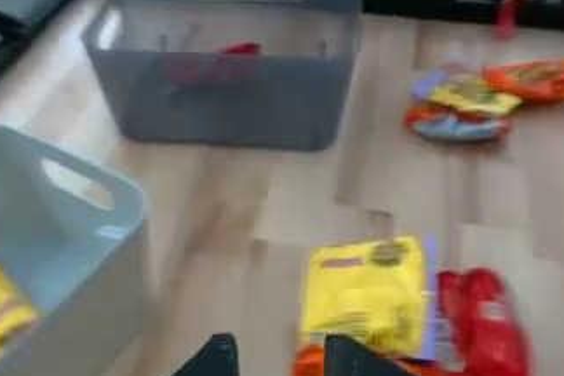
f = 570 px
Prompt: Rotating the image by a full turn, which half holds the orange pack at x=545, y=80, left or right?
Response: right

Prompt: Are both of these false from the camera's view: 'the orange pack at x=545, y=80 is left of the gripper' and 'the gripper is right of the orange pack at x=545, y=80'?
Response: yes

